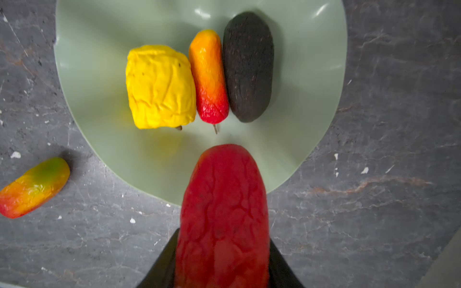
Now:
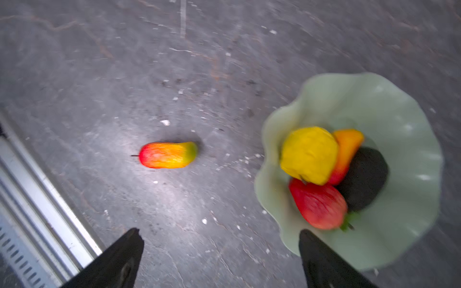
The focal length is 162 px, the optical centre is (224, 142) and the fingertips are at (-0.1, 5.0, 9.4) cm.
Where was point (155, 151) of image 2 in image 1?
[4, 198]
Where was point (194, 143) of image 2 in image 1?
[58, 157]
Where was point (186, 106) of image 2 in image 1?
[19, 122]
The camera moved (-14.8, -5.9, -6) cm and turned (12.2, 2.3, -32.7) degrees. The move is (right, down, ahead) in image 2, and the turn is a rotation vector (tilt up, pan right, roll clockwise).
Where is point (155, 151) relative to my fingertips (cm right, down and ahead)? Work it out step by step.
In image 1: (4, 198)
Lens distortion: small
With the camera's turn undone = (4, 198) rotated by (-12.2, -2.3, 32.7) degrees = (-23, 97)
Parallax in x = -23 - 155 = -178 px
Pixels from centre = -23 - 224 = -247 px
Depth = (focal length * move right - pixels from centre * move ahead) / parallax = (162 * (-14.8) - (-247) * (-6)) / (-178) = (-2397.6 - 1482) / (-178) = -3879.6 / (-178) = 21.8 cm
Right of the camera = (x - centre x) * depth / focal length = (155 - 224) * 21.8 / 162 = -9.3 cm
Down from the camera = (y - centre y) * depth / focal length = (151 - 142) * 21.8 / 162 = 1.2 cm
Offset = (right, down, depth) - fingertips = (-9.3, 1.2, 21.8) - (-0.1, 5.0, 9.4) = (-9.2, -3.8, 12.4) cm
Between the fingers? no
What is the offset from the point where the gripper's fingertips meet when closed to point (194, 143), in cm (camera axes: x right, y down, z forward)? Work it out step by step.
In image 1: (58, 157)
Lens distortion: small
With the camera's turn undone = (58, 157) rotated by (-12.2, -2.3, 32.7) degrees = (57, 94)
Parallax in x = 57 - 194 = -137 px
Pixels from centre = 57 - 224 = -167 px
Depth = (focal length * move right - pixels from centre * move ahead) / parallax = (162 * (-14.8) - (-167) * (-6)) / (-137) = (-2397.6 - 1002) / (-137) = -3399.6 / (-137) = 24.8 cm
Right of the camera = (x - centre x) * depth / focal length = (194 - 224) * 24.8 / 162 = -4.6 cm
Down from the camera = (y - centre y) * depth / focal length = (143 - 142) * 24.8 / 162 = 0.2 cm
Offset = (right, down, depth) - fingertips = (-4.6, 0.2, 24.8) - (-0.1, 5.0, 9.4) = (-4.5, -4.8, 15.4) cm
Between the fingers? no
